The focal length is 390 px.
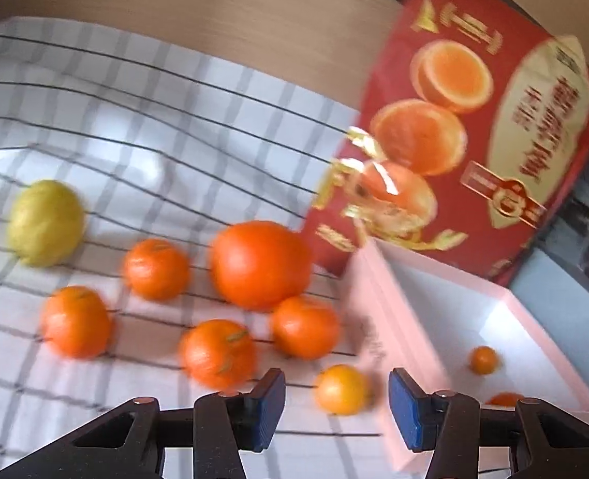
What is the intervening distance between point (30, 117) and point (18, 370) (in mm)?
261

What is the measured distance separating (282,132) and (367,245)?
0.16 metres

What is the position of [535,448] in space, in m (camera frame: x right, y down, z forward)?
(0.049, 0.042, 0.059)

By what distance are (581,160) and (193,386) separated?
45.9 centimetres

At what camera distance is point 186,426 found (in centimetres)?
8.6

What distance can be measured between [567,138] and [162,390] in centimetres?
45.0

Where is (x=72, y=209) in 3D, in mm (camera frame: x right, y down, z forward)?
(-155, -24, 238)

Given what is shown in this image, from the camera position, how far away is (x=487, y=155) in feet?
1.12

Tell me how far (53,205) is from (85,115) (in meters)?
0.14

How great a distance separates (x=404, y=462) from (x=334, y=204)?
26.1cm

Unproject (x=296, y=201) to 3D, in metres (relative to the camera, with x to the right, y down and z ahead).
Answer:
(0.002, -0.043, 0.433)

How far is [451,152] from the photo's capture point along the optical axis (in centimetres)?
34.4

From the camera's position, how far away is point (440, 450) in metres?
0.07

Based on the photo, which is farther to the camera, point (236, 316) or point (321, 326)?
point (236, 316)

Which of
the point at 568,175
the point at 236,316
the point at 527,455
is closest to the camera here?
the point at 527,455

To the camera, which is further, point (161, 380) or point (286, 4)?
point (286, 4)

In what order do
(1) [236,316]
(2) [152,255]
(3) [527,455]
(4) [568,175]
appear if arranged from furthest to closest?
(4) [568,175], (1) [236,316], (2) [152,255], (3) [527,455]

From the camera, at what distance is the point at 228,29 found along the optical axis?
1.180 ft

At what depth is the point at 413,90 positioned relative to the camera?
1.099 ft

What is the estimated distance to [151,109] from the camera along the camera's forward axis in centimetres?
35.9

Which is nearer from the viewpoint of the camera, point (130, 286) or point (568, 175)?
point (130, 286)

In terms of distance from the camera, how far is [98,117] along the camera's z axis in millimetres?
319

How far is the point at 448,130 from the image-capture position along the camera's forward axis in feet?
1.11
